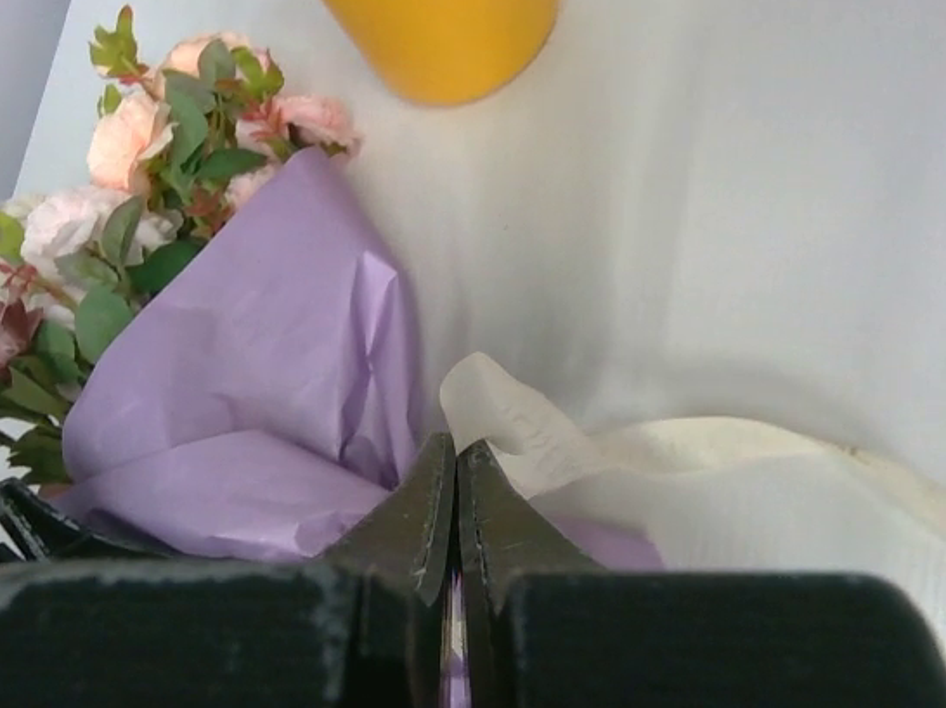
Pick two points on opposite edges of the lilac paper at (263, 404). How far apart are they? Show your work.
Physical size: about 17.2 cm
Edge pixels: (143, 530), (396, 266)
Apparent size = sqrt((396 - 143)^2 + (530 - 266)^2) = 366 px
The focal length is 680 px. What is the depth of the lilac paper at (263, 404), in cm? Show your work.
Distance from the camera = focal length * physical size / apparent size = 680 * 17.2 / 366 = 32.0 cm
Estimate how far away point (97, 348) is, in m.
0.337
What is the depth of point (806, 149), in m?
0.327
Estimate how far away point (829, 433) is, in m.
0.295
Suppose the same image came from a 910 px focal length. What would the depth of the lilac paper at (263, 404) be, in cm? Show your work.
Distance from the camera = focal length * physical size / apparent size = 910 * 17.2 / 366 = 42.8 cm
